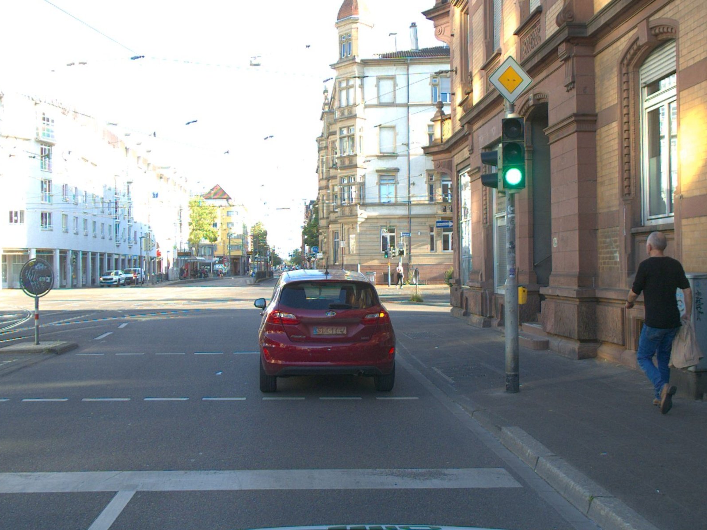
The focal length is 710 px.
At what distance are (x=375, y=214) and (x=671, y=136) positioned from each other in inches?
1965

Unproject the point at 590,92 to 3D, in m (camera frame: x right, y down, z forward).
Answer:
(3.60, -2.49, 10.85)

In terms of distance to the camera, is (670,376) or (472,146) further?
(472,146)

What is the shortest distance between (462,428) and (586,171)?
17.7 feet

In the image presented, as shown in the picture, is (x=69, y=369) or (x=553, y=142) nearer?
(x=69, y=369)

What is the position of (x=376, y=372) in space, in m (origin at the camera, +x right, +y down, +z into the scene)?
(0.26, 1.17, 8.18)

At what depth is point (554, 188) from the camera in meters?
11.8

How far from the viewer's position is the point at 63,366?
1086 cm

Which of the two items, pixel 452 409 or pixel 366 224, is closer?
pixel 452 409

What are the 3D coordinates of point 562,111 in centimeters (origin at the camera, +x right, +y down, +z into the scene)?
(336, -235, 1150)

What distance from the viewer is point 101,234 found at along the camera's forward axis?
78.8 meters

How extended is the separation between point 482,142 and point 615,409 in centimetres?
993

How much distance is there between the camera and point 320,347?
26.6 feet

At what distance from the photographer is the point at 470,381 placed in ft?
31.5

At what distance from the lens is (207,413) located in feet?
24.8

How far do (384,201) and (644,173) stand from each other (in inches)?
1965

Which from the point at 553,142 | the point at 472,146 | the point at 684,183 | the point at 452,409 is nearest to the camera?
the point at 452,409

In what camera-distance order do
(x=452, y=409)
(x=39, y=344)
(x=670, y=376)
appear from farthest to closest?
(x=39, y=344) → (x=452, y=409) → (x=670, y=376)

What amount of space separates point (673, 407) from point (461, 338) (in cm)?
765

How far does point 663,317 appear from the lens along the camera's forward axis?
701 centimetres

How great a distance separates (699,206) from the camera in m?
8.18

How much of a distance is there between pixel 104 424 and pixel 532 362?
21.0ft

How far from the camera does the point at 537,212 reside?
13652mm
